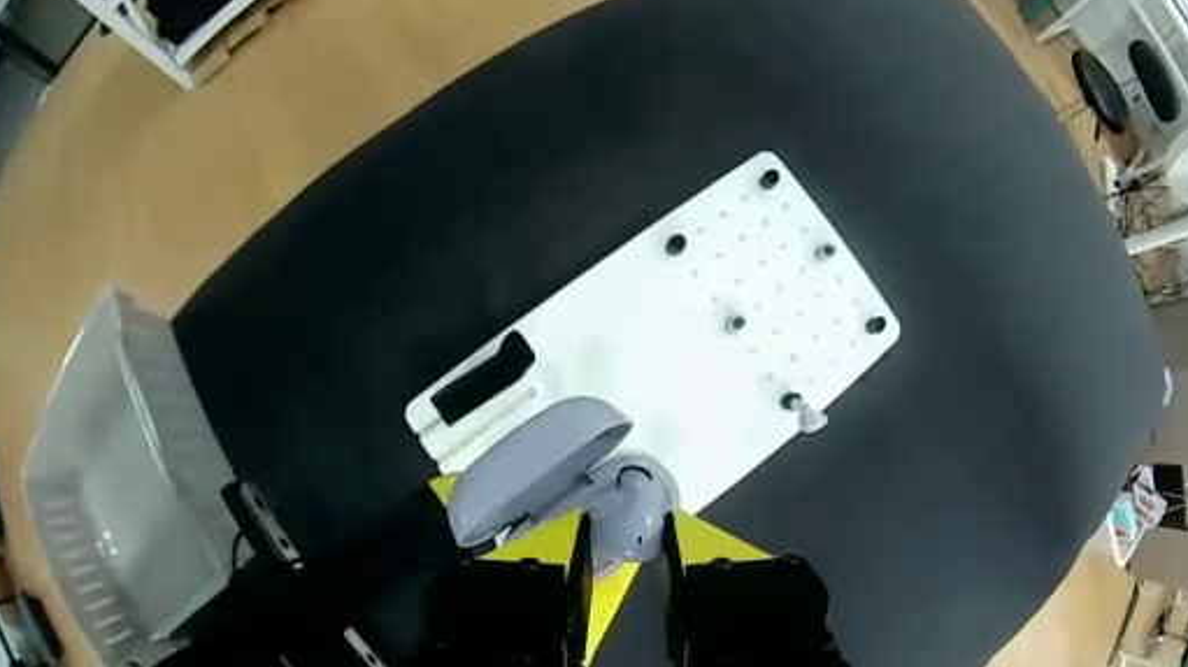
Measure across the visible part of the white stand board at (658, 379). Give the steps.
Actual span ≈ 15.7 cm
Edge pixels: (584, 276), (734, 484)
Span in pixels = √((734 − 584)² + (484 − 276)²) = 256 px
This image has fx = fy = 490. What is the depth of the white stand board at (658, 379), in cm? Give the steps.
Distance = focal length × actual span / span in pixels = 490 × 15.7 / 256 = 30.1 cm
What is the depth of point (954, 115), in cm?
34.3
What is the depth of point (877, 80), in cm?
33.8
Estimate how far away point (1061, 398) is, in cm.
32.9
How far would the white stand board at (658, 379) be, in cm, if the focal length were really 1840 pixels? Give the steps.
Distance = focal length × actual span / span in pixels = 1840 × 15.7 / 256 = 112.8 cm
